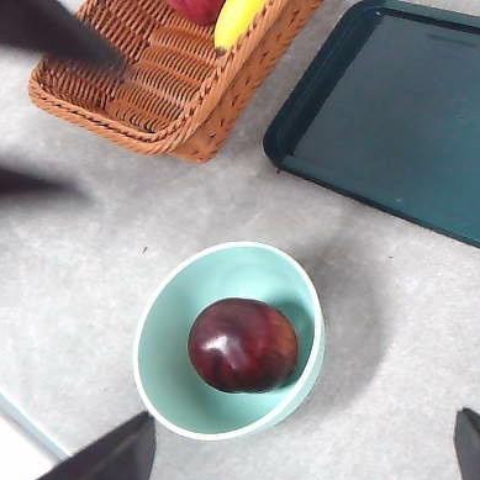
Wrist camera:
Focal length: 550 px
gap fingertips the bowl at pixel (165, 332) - 241mm.
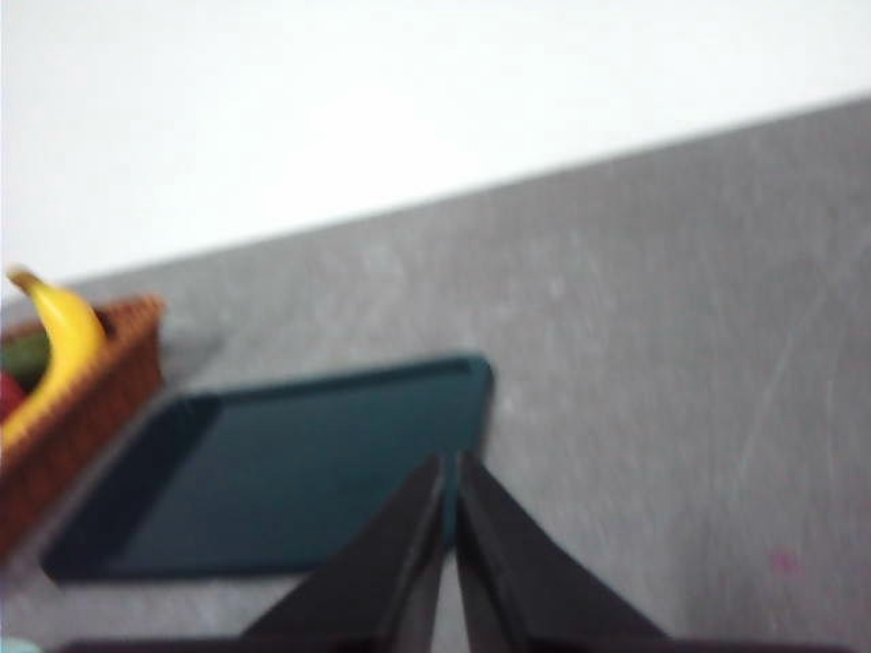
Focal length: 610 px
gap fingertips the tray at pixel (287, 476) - 270mm.
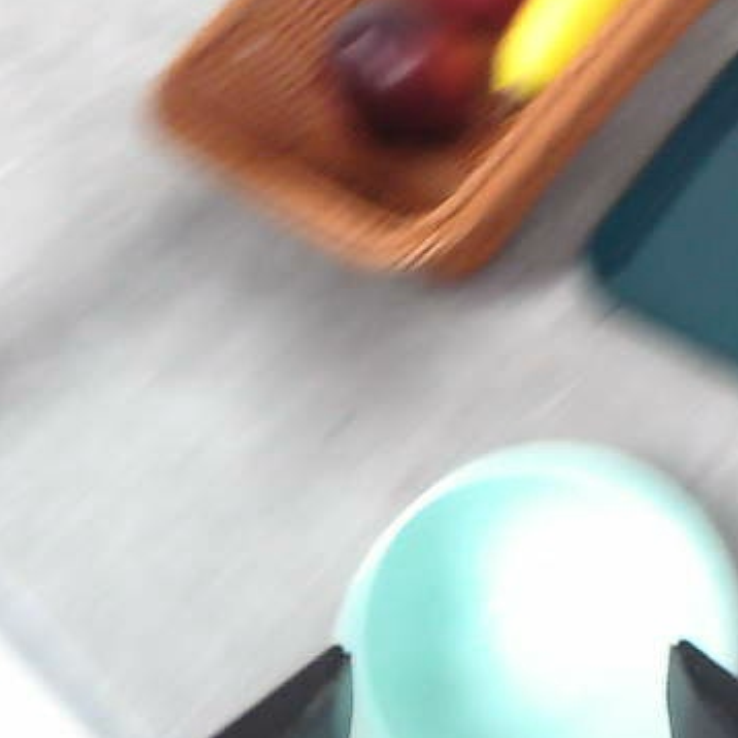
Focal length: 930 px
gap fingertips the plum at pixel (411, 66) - 338mm.
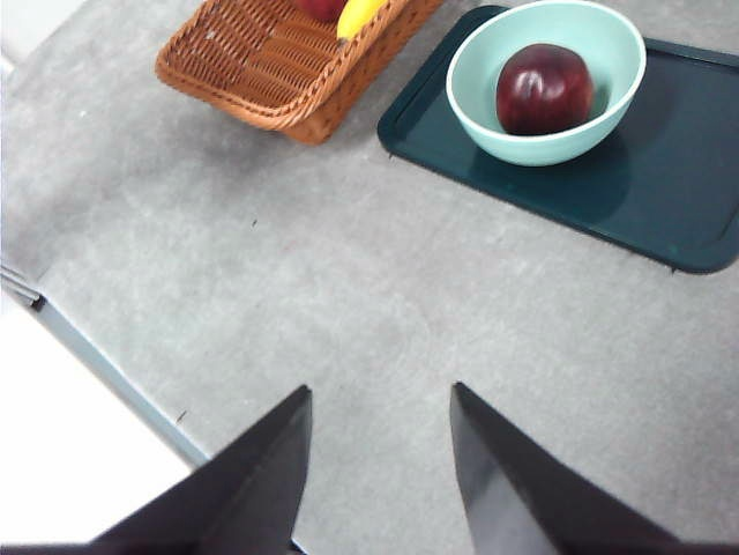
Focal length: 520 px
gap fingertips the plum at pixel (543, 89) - 267mm.
